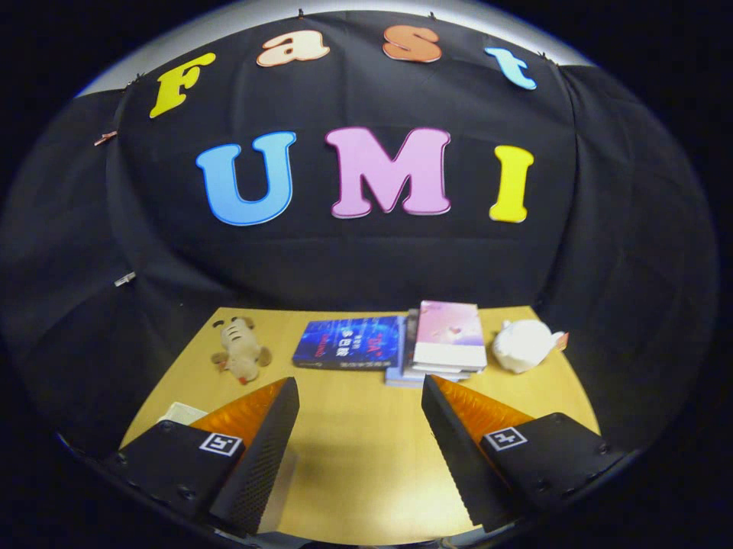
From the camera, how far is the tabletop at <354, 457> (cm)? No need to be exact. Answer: 34
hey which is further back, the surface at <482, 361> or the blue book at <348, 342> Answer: blue book at <348, 342>
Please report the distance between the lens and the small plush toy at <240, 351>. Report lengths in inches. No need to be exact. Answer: 22
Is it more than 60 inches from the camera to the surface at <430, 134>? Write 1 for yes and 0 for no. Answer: 0
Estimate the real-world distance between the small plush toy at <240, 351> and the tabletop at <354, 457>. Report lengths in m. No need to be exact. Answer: 0.41
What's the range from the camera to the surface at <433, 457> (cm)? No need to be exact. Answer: 33
